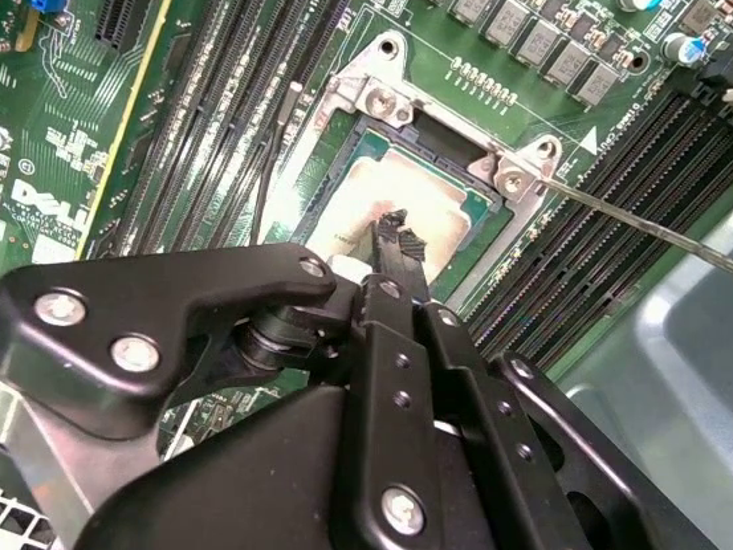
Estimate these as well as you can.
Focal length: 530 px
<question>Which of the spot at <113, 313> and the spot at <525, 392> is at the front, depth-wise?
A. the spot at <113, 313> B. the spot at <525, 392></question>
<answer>A</answer>
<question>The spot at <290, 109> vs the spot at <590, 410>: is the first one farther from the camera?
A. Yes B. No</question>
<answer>B</answer>
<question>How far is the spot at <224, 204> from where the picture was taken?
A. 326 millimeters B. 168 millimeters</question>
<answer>B</answer>
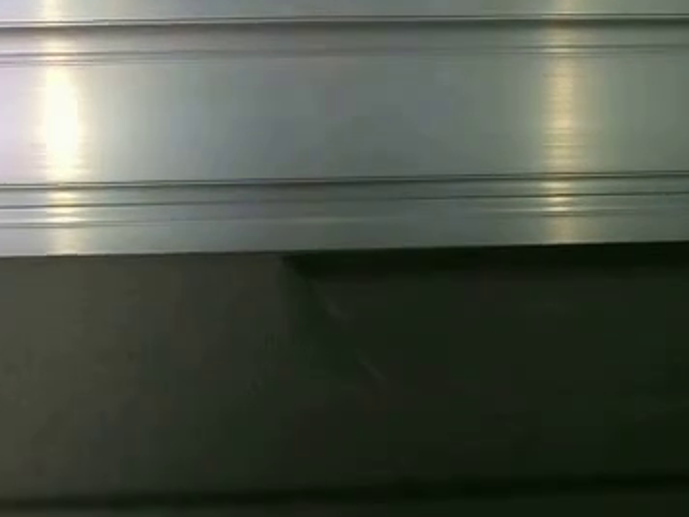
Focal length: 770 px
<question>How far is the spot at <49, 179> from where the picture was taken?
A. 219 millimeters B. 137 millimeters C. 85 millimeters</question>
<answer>A</answer>
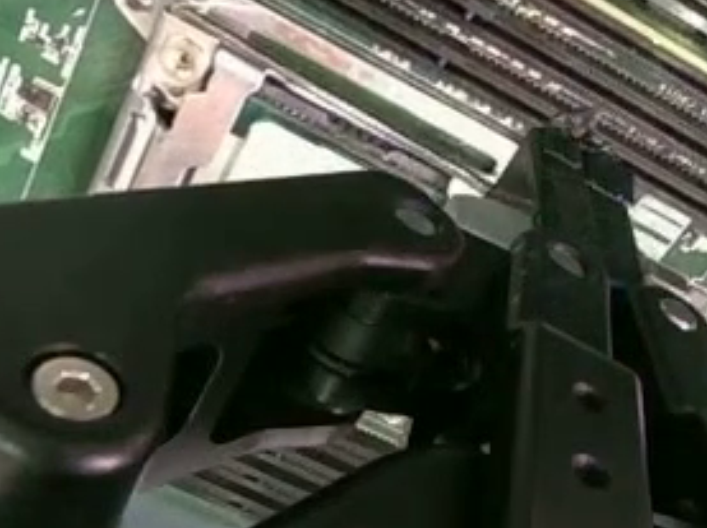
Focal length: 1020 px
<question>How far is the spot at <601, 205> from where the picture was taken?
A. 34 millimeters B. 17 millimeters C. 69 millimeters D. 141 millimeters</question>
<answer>D</answer>
